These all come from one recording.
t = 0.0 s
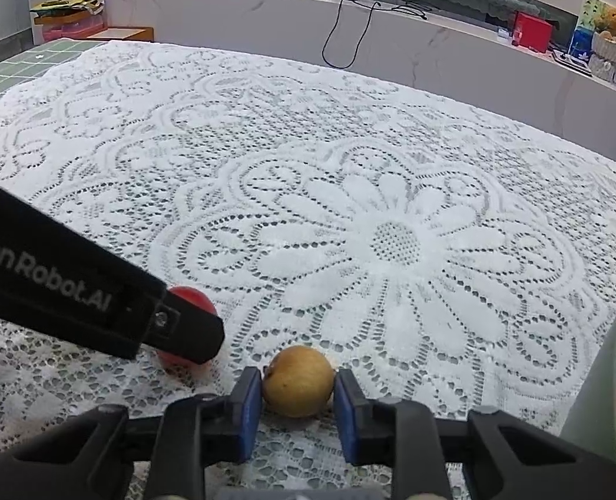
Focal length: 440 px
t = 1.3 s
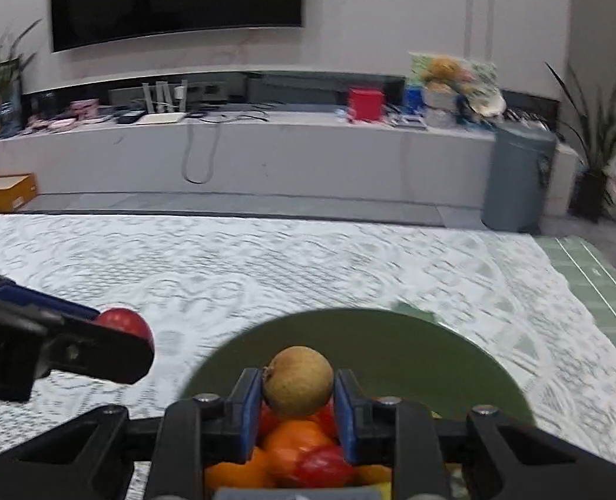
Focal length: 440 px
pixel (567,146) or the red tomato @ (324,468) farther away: pixel (567,146)
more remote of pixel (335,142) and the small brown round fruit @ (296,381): pixel (335,142)
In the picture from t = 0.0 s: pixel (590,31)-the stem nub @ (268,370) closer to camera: the stem nub @ (268,370)
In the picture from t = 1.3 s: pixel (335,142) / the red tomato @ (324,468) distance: 63 in
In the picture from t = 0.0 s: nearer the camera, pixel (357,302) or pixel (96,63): pixel (357,302)
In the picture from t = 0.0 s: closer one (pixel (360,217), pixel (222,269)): pixel (222,269)
